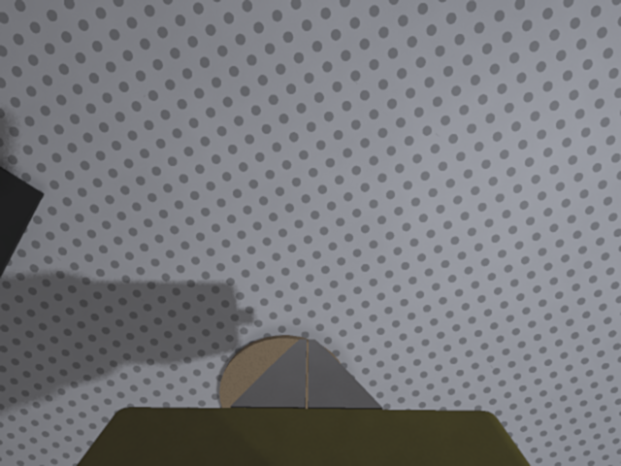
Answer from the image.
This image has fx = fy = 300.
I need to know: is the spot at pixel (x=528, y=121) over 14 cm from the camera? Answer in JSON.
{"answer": true}

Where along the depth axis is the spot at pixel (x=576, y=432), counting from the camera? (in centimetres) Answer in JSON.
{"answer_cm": 23.3}

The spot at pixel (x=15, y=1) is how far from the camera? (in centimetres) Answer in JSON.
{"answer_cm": 16.1}

